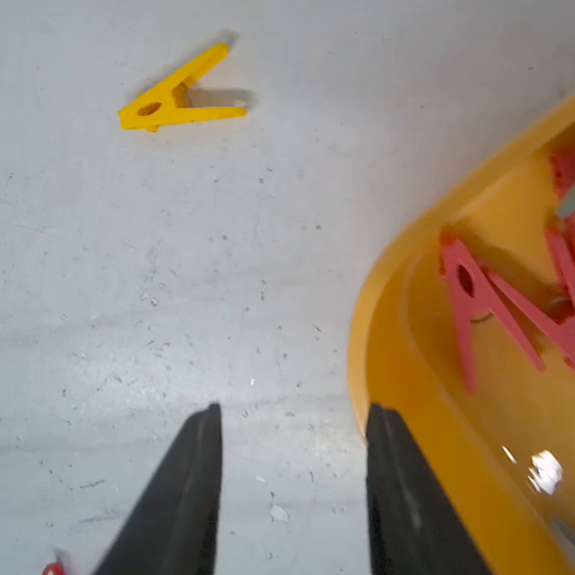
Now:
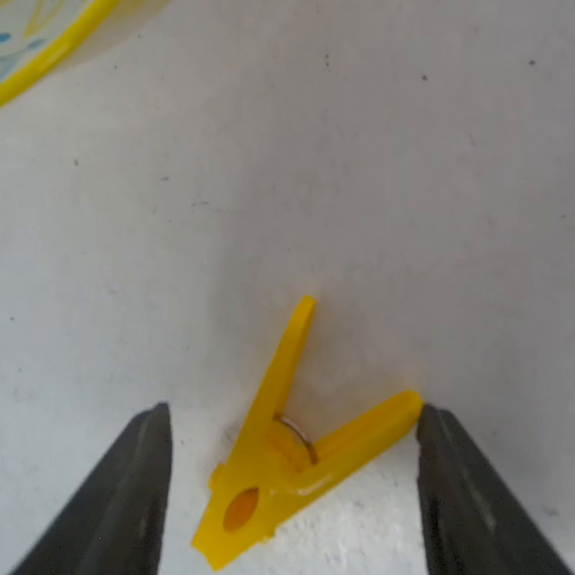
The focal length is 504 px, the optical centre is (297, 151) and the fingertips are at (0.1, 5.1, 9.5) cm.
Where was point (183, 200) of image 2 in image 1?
out of view
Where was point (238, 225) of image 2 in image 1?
out of view
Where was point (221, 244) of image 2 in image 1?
[183, 0]
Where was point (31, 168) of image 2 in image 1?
out of view
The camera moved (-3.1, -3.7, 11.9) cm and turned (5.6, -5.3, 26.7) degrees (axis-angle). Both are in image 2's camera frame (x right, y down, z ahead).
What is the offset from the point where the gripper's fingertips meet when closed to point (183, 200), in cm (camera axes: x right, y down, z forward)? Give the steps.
Match in image 1: out of view, so can't triangulate
Depth ≈ 11.9 cm
Right of the camera = (x - centre x) · depth / focal length = (183 - 297) · 11.9 / 504 = -2.7 cm
Down from the camera = (y - centre y) · depth / focal length = (200 - 151) · 11.9 / 504 = 1.2 cm
From the fingertips = (right, down, depth) - fingertips = (-2.7, 1.2, 11.9) - (0.1, 5.1, 9.5) = (-2.8, -3.9, 2.4) cm
Between the fingers? no
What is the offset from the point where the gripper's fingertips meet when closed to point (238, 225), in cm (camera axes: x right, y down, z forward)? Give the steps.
Match in image 1: out of view, so can't triangulate
Depth ≈ 11.6 cm
Right of the camera = (x - centre x) · depth / focal length = (238 - 297) · 11.6 / 504 = -1.4 cm
Down from the camera = (y - centre y) · depth / focal length = (225 - 151) · 11.6 / 504 = 1.7 cm
From the fingertips = (right, down, depth) - fingertips = (-1.4, 1.7, 11.6) - (0.1, 5.1, 9.5) = (-1.5, -3.4, 2.1) cm
Between the fingers? no
